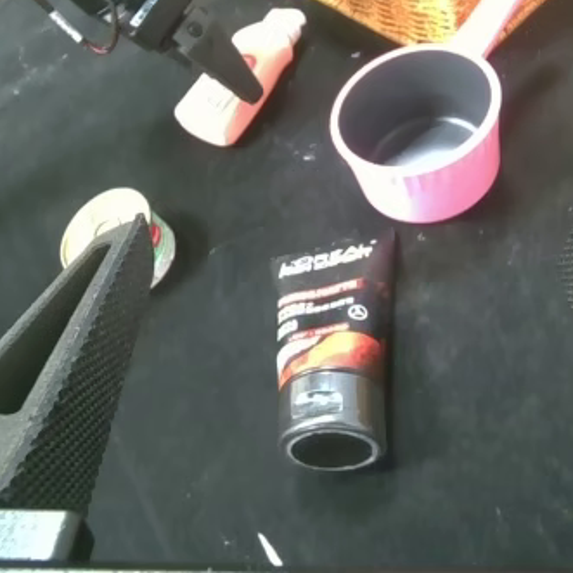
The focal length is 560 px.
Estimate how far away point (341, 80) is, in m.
0.395
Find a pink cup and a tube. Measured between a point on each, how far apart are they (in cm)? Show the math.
Pink cup: pixel (416, 106), depth ≈ 34.4 cm
Tube: pixel (336, 277), depth ≈ 30.0 cm
Difference in the image plane ≈ 11.6 cm
Depth difference = 34.4 - 30.0 = 4.4 cm
Total distance = √(difference in the image plane² + depth difference²) = √(11.6² + 4.4²) = 12.4 cm
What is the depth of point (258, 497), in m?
0.280
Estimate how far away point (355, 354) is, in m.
0.257
